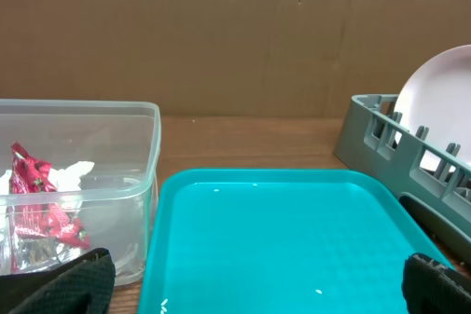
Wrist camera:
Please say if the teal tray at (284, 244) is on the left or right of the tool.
Right!
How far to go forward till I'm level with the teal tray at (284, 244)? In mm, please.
Around 183 millimeters to go.
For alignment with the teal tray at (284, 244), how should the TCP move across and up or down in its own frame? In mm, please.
You'd move 27 millimeters right and 155 millimeters down.
